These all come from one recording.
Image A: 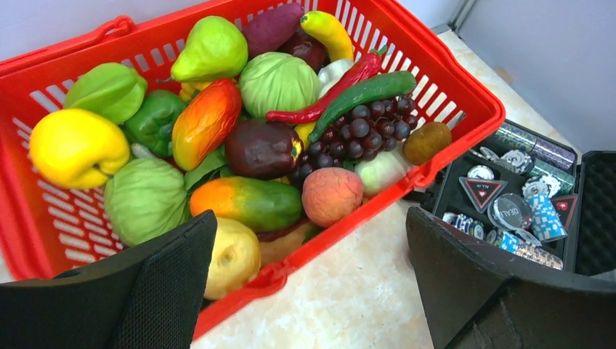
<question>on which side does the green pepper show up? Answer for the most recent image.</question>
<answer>left</answer>
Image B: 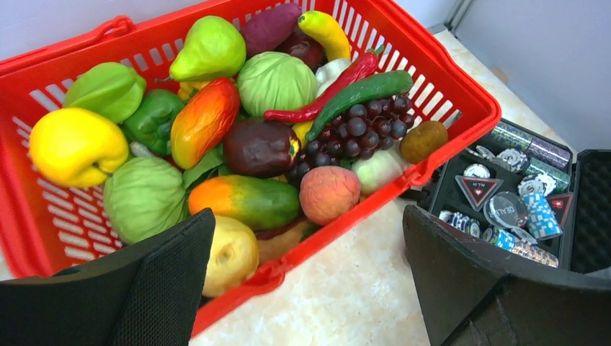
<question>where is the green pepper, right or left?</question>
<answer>left</answer>
